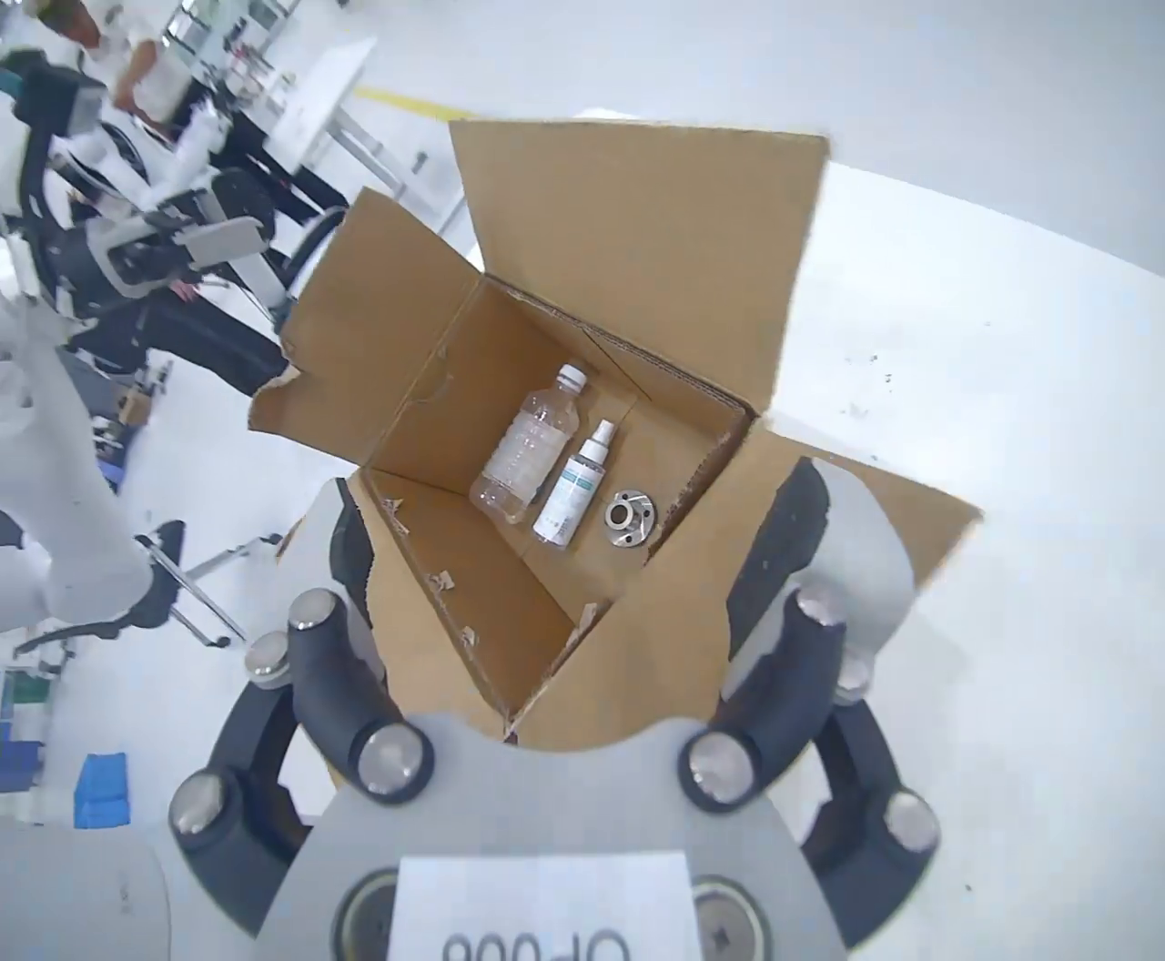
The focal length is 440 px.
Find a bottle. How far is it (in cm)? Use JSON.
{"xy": [543, 425], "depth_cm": 46.8}
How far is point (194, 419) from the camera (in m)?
3.167
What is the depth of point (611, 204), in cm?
22.7
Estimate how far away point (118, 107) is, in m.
1.350
